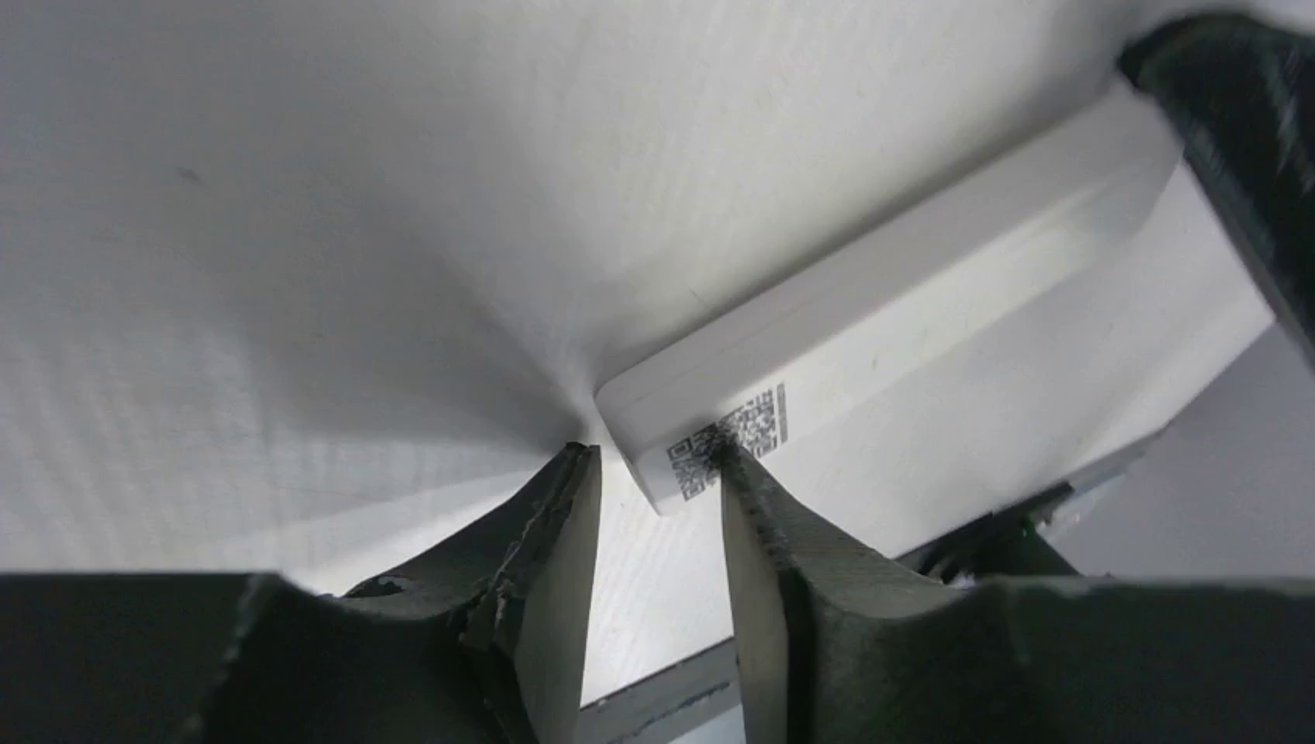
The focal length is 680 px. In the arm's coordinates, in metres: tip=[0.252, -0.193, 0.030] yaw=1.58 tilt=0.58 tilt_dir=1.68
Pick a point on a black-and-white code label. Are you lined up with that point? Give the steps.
Black-and-white code label: at (751, 425)
Going straight down, the gripper lands at: (660, 461)
Offset right in the image: about 0.017 m
Offset up in the image: about 0.012 m
Image right, in the arm's axes = (cos(yaw), sin(yaw)) = (cos(1.58), sin(1.58)) = (-0.009, 1.000)
Image up, in the arm's axes = (-sin(yaw), cos(yaw)) = (-1.000, -0.009)
Move = offset right * image right + offset up * image up = 0.017 * (-0.009, 1.000) + 0.012 * (-1.000, -0.009) = (-0.012, 0.017) m
New position = tip + move = (0.252, -0.193) + (-0.012, 0.017) = (0.240, -0.176) m
Distance to move = sqrt((-0.012)^2 + 0.017^2) = 0.021 m
Lined up (within 0.02 m)? 0.021 >= 0.02, so no
